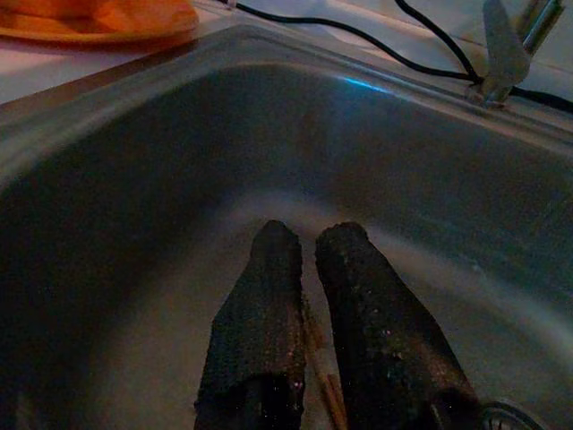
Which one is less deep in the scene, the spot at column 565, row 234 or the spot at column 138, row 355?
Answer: The spot at column 138, row 355
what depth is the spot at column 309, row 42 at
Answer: 364 mm
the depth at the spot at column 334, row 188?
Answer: 371 mm
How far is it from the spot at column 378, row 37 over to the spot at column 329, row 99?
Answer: 101 mm
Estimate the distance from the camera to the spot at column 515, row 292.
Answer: 371 mm
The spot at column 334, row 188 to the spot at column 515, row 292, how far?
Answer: 218 mm
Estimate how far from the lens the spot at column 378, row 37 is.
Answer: 364 mm
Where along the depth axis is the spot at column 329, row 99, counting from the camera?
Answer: 326 mm
